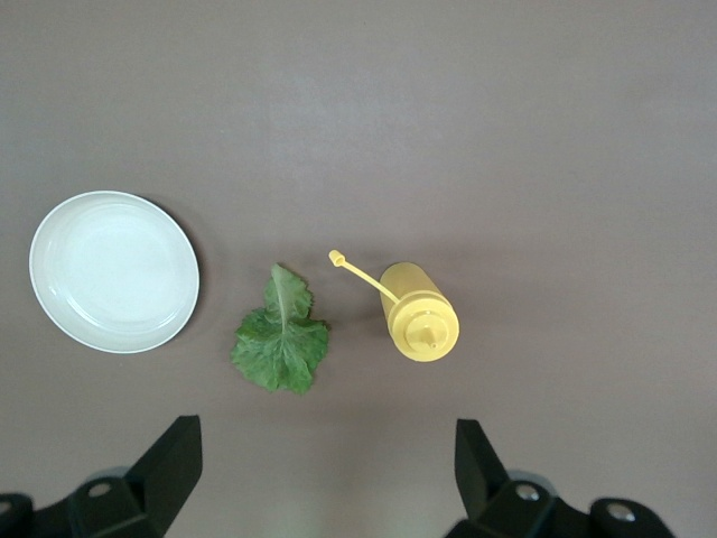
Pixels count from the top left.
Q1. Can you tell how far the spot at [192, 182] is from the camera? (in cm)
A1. ~51.6 centimetres

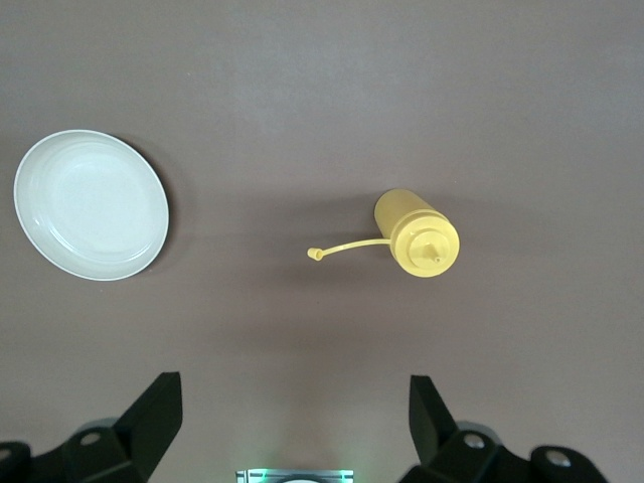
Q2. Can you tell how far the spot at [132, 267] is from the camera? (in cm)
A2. ~53.1 centimetres

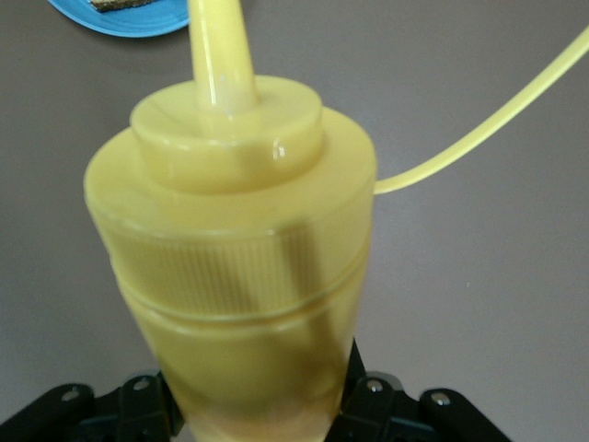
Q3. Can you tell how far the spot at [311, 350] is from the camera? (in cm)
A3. ~8.4 centimetres

